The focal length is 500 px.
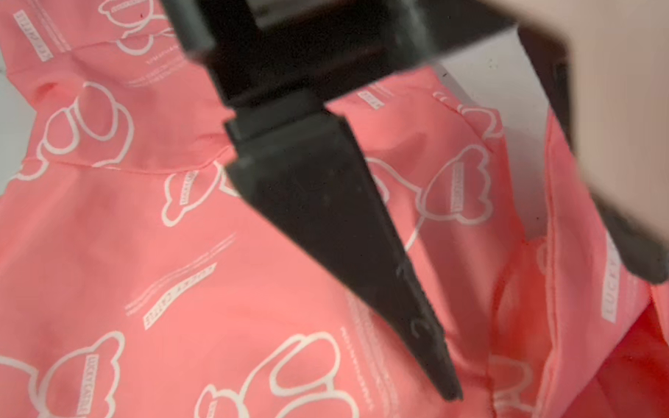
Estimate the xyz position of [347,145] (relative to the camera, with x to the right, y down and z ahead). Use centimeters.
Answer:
(0.3, -1.2, 9.9)

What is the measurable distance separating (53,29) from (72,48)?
2.1 centimetres

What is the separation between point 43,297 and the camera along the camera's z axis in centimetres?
23.0

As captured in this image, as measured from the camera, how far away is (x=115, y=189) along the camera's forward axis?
0.249 meters

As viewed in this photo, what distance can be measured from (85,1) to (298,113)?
275mm

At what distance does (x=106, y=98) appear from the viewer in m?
0.267

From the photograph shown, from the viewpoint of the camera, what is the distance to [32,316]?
8.90 inches

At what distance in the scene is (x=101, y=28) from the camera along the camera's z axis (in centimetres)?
31.1

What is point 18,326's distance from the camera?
0.736 feet

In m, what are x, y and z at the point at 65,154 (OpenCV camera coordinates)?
(-0.119, -0.024, 0.257)

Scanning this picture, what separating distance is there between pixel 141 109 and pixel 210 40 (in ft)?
0.643

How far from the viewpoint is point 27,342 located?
22.1 cm

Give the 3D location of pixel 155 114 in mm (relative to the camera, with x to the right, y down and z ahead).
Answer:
(-85, -44, 268)

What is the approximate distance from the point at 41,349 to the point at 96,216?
0.055 metres

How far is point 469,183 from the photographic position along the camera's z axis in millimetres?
180

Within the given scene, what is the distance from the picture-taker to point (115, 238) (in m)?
0.241
